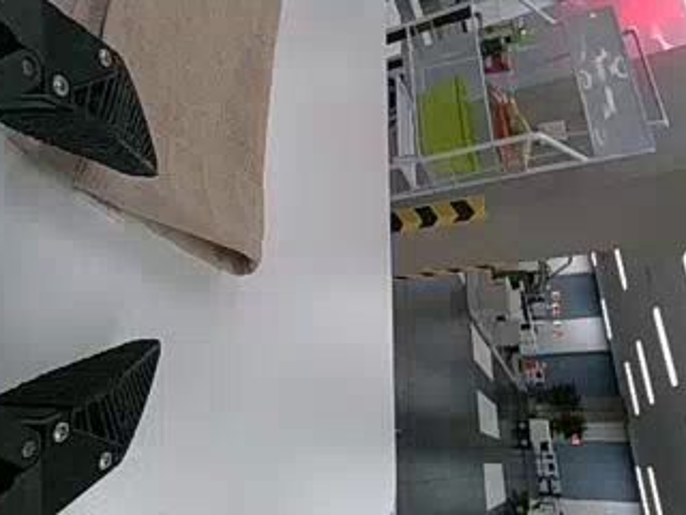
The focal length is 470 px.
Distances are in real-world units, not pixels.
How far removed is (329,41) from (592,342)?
1403.7 centimetres

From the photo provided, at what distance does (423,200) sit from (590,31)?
1.028m

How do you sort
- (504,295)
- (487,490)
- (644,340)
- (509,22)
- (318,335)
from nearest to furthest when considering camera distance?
(318,335), (509,22), (487,490), (504,295), (644,340)

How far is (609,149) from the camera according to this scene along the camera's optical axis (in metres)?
1.766

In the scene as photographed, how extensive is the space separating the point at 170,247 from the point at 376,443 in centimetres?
37.4

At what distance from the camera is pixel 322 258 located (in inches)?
19.79

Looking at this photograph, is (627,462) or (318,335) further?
(627,462)

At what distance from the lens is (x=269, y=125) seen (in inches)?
17.20

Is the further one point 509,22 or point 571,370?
point 571,370

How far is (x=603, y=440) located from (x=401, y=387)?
11446mm

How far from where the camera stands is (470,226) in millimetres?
2554

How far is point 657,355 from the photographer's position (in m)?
8.037

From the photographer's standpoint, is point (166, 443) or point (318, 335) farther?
point (318, 335)

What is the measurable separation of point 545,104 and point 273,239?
96.46 inches

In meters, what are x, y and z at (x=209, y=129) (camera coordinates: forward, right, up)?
(0.332, -0.097, 0.092)

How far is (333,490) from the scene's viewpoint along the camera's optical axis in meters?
0.445

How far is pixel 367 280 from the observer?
61.1 cm

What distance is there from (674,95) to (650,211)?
0.548m

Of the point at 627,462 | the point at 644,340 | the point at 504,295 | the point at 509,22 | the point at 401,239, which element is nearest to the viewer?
the point at 509,22

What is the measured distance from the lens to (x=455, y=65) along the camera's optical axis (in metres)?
2.254

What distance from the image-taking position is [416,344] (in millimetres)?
3958

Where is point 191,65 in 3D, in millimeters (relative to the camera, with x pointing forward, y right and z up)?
(322, -106, 135)

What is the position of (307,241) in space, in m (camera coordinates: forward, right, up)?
(0.477, -0.037, 0.017)
